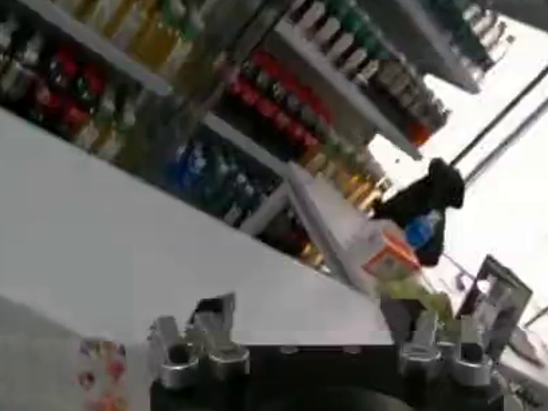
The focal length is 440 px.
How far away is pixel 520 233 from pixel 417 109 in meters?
1.940

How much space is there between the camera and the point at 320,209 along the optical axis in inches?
48.08

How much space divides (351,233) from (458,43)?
916mm

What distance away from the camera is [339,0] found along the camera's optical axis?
1341 millimetres

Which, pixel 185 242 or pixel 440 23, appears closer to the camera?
pixel 185 242

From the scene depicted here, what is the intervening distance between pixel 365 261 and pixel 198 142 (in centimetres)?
77.0

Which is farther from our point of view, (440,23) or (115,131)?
(440,23)

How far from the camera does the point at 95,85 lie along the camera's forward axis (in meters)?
1.226

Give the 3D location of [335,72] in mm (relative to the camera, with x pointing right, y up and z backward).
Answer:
(203, 436, -1440)

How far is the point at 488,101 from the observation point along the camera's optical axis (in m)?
2.286

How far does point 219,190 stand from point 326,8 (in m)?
0.683

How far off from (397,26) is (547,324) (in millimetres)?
2802

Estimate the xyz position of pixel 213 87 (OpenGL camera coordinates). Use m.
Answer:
(-0.162, 0.319, -1.194)

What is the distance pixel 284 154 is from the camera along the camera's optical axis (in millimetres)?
1562

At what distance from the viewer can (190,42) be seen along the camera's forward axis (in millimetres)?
1238

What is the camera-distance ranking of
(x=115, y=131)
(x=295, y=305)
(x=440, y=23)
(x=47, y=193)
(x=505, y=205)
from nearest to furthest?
(x=47, y=193)
(x=295, y=305)
(x=115, y=131)
(x=440, y=23)
(x=505, y=205)

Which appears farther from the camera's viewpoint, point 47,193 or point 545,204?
point 545,204

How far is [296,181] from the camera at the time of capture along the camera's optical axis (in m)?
1.314

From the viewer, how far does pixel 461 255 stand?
3109 mm

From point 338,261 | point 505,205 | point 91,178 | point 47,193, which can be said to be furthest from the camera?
point 505,205

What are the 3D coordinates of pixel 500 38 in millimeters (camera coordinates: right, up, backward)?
(870, 643, -1654)

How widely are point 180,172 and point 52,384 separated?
1.167 meters

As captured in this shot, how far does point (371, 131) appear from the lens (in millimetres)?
2030
